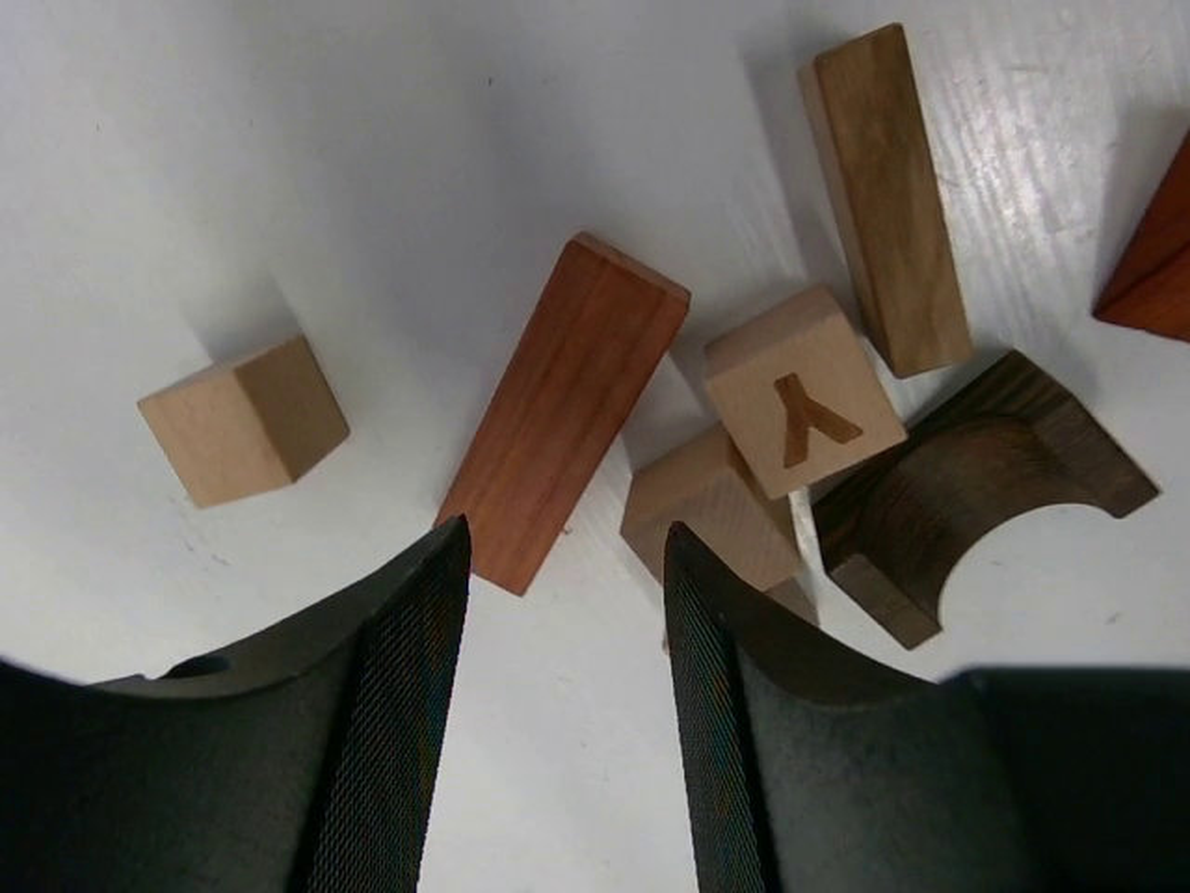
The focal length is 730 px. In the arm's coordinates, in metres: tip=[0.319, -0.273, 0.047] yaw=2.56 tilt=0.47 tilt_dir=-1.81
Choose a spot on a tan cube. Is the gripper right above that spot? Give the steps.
Tan cube: at (244, 419)
Where the gripper would land: (588, 476)
Offset right in the picture ≈ -0.076 m
Offset up in the picture ≈ 0.016 m
Picture right, in the arm's axes = (cos(yaw), sin(yaw)) = (cos(2.56), sin(2.56)) = (-0.836, 0.549)
Picture up, in the arm's axes = (-sin(yaw), cos(yaw)) = (-0.549, -0.836)
Move = offset right × picture right + offset up × picture up = -0.076 × (-0.836, 0.549) + 0.016 × (-0.549, -0.836) = (0.055, -0.055) m
Goal = tip + move = (0.319, -0.273) + (0.055, -0.055) = (0.374, -0.328) m
Length of the move = √(0.055² + (-0.055)²) = 0.078 m
Lined up (within 0.02 m)? 0.078 ≥ 0.02, so no
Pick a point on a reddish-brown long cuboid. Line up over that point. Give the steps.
Reddish-brown long cuboid: at (562, 412)
Where the gripper would land: (588, 476)
Offset right in the picture ≈ -0.006 m
Offset up in the picture ≈ 0.016 m
Picture right, in the arm's axes = (cos(yaw), sin(yaw)) = (cos(2.56), sin(2.56)) = (-0.836, 0.549)
Picture up, in the arm's axes = (-sin(yaw), cos(yaw)) = (-0.549, -0.836)
Move = offset right × picture right + offset up × picture up = -0.006 × (-0.836, 0.549) + 0.016 × (-0.549, -0.836) = (-0.004, -0.017) m
Goal = tip + move = (0.319, -0.273) + (-0.004, -0.017) = (0.315, -0.290) m
Length of the move = √((-0.004)² + (-0.017)²) = 0.017 m
Lined up before moving (within 0.02 m)? 0.017 < 0.02, so yes
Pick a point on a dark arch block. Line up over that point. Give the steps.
Dark arch block: at (977, 488)
Where the gripper would land: (588, 476)
Offset right in the picture ≈ 0.087 m
Offset up in the picture ≈ 0.004 m
Picture right, in the arm's axes = (cos(yaw), sin(yaw)) = (cos(2.56), sin(2.56)) = (-0.836, 0.549)
Picture up, in the arm's axes = (-sin(yaw), cos(yaw)) = (-0.549, -0.836)
Move = offset right × picture right + offset up × picture up = 0.087 × (-0.836, 0.549) + 0.004 × (-0.549, -0.836) = (-0.075, 0.044) m
Goal = tip + move = (0.319, -0.273) + (-0.075, 0.044) = (0.244, -0.229) m
Length of the move = √((-0.075)² + 0.044²) = 0.087 m
Lined up before moving (within 0.02 m)? 0.087 ≥ 0.02, so no
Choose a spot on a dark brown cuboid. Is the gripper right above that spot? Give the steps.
Dark brown cuboid: at (891, 196)
Where the gripper would land: (588, 476)
Offset right in the picture ≈ 0.056 m
Offset up in the picture ≈ 0.066 m
Picture right, in the arm's axes = (cos(yaw), sin(yaw)) = (cos(2.56), sin(2.56)) = (-0.836, 0.549)
Picture up, in the arm's axes = (-sin(yaw), cos(yaw)) = (-0.549, -0.836)
Move = offset right × picture right + offset up × picture up = 0.056 × (-0.836, 0.549) + 0.066 × (-0.549, -0.836) = (-0.083, -0.024) m
Goal = tip + move = (0.319, -0.273) + (-0.083, -0.024) = (0.236, -0.297) m
Length of the move = √((-0.083)² + (-0.024)²) = 0.086 m
Lined up (within 0.02 m)? 0.086 ≥ 0.02, so no
